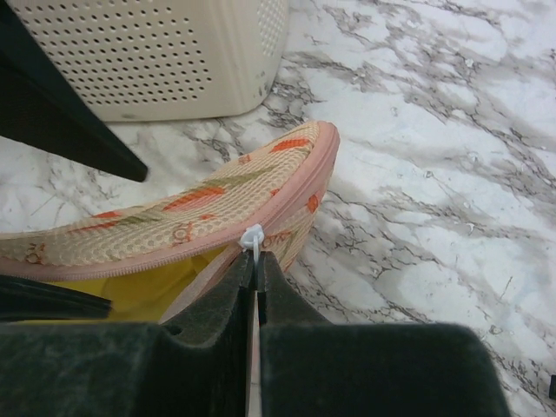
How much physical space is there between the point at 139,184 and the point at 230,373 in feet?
1.100

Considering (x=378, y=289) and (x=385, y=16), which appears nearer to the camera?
(x=378, y=289)

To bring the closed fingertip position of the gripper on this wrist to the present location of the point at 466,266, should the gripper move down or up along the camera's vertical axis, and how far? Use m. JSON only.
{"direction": "down", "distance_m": 0.025}

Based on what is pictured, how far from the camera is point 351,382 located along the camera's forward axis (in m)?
0.031

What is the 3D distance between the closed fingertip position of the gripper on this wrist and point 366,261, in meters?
0.175

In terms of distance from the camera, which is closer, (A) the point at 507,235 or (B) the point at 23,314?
(B) the point at 23,314

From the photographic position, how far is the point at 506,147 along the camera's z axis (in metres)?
0.339

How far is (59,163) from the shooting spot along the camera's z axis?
401 mm

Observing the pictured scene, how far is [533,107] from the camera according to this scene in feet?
1.168

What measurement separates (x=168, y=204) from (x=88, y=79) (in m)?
0.264

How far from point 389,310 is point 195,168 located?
22.1cm

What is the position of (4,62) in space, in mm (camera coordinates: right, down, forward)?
(-79, -42, 107)

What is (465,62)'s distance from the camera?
395mm

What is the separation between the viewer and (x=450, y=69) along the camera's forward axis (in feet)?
1.290

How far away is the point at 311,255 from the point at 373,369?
28.2 centimetres

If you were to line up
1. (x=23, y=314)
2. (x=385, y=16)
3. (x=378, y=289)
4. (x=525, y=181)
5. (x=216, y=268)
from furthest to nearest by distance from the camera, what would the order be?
(x=385, y=16) → (x=525, y=181) → (x=378, y=289) → (x=216, y=268) → (x=23, y=314)

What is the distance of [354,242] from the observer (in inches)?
12.29

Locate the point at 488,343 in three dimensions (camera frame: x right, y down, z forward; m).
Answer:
(0.147, 0.095, 0.263)

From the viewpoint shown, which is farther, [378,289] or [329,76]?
[329,76]

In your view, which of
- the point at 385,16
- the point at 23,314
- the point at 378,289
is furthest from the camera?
the point at 385,16

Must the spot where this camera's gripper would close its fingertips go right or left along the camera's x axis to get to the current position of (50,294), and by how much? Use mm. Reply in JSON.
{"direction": "left", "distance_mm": 64}

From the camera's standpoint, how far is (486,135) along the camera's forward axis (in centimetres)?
34.7

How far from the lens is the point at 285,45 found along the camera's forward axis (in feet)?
1.457

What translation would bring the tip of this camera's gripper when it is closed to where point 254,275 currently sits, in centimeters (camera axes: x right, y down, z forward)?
(0.1, 0.2, -3.0)

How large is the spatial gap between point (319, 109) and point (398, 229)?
153 millimetres

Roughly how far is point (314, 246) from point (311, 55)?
0.776 ft

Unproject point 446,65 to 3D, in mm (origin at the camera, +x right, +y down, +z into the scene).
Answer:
(177, -150, 397)
